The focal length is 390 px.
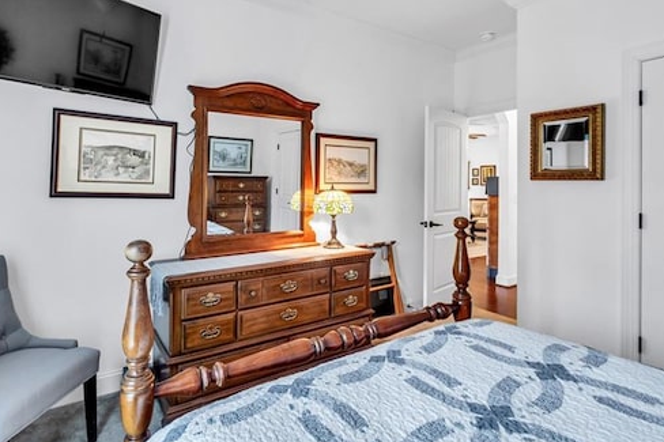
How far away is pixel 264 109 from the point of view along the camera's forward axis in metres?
2.86

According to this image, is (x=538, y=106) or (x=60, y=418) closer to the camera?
(x=60, y=418)

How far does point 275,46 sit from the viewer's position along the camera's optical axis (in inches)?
116

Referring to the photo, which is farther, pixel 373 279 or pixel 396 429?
pixel 373 279

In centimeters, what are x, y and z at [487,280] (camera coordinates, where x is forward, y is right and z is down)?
(580, 214, 81)

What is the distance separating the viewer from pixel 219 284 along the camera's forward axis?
221 cm

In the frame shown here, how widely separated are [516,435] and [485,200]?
913 cm

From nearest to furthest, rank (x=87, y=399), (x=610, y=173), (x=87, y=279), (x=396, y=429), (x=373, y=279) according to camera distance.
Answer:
(x=396, y=429), (x=87, y=399), (x=87, y=279), (x=610, y=173), (x=373, y=279)

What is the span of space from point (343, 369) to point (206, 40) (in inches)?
93.5

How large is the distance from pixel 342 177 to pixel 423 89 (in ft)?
4.66

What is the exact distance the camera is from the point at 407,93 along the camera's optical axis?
12.7 ft

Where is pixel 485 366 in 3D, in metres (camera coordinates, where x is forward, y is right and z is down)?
(1.34, 0.48, 0.46)

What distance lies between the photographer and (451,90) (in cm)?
429

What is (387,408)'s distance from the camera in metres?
1.07

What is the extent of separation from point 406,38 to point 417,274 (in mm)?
2308

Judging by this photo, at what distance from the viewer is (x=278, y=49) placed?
297cm

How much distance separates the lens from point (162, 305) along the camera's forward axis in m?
2.16

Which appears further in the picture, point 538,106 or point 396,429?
point 538,106

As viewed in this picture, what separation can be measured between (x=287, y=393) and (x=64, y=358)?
1311 mm

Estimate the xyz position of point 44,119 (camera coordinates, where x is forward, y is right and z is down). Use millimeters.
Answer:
(2054, -1641, -583)

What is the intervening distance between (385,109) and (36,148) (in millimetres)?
2811

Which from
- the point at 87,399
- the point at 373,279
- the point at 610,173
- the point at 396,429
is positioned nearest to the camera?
the point at 396,429

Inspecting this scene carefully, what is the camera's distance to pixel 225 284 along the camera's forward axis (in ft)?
7.33
